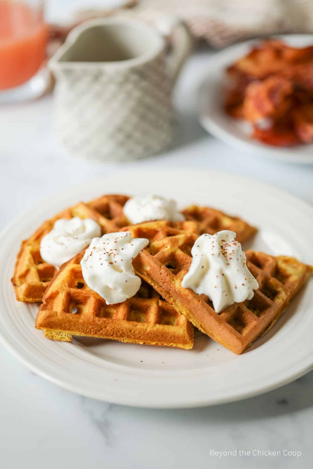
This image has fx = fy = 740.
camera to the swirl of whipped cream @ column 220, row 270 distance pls 41.3 cm
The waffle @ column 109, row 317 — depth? 42.2 cm
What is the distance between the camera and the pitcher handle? 59.9 cm
